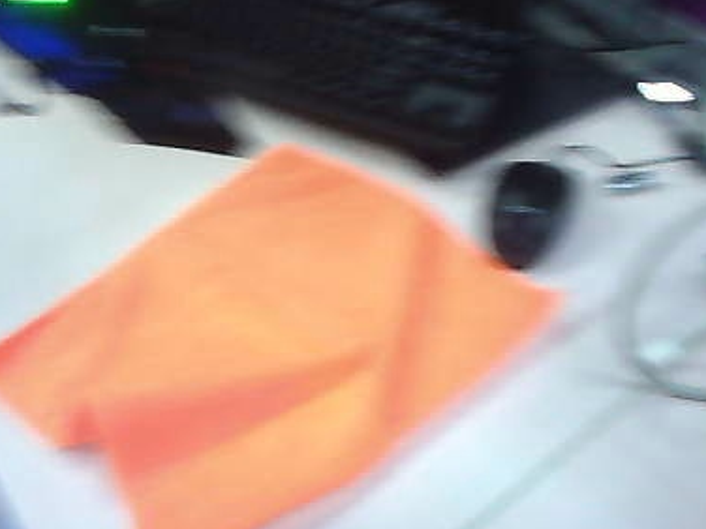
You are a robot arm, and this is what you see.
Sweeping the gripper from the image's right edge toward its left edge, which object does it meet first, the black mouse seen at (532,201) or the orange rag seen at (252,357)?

The black mouse

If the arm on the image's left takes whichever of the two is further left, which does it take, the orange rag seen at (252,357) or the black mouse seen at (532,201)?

The orange rag

